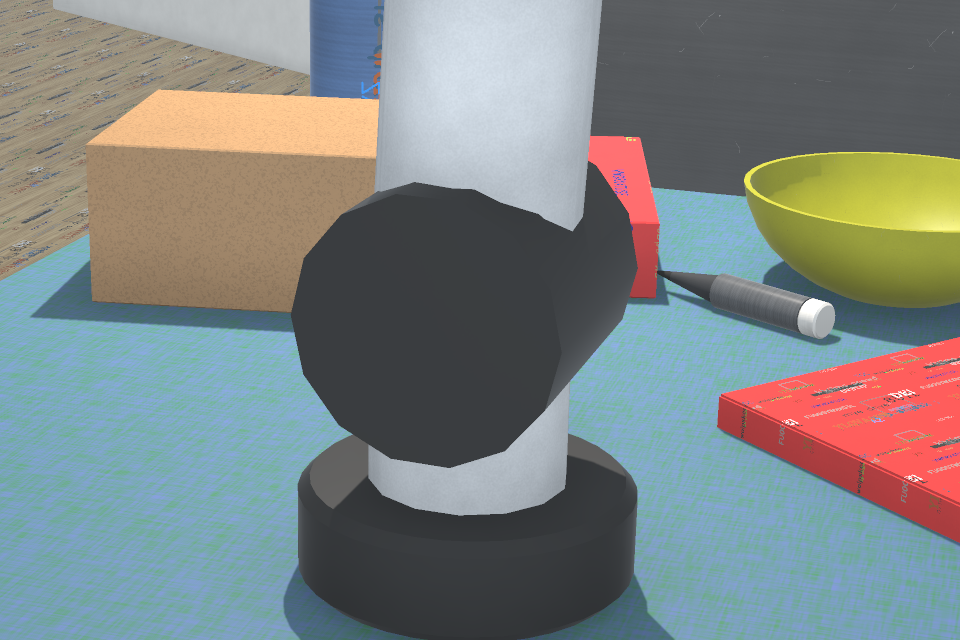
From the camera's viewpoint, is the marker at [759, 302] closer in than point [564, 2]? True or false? false
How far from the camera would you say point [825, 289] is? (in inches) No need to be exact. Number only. 38
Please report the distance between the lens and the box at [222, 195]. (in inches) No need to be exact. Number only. 36
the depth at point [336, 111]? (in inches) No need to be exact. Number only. 39
